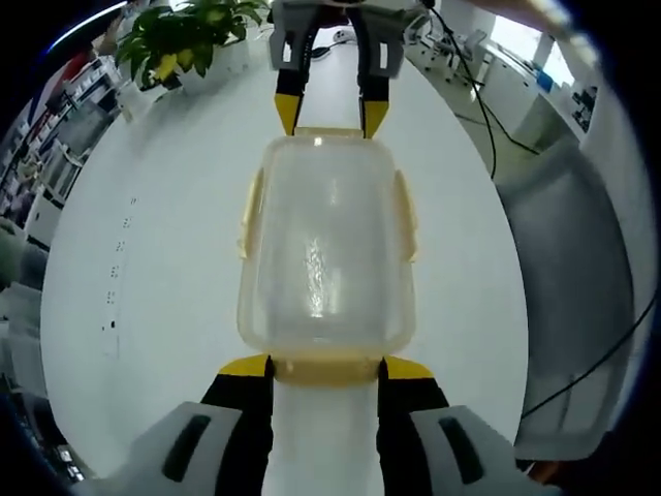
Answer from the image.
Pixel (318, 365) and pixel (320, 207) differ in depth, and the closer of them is pixel (318, 365).
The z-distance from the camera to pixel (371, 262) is 0.188 metres.
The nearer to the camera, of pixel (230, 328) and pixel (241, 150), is pixel (230, 328).
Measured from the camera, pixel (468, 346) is 0.188 metres away.
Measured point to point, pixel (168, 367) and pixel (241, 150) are 0.313 metres apart.
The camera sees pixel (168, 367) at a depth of 0.183 metres.
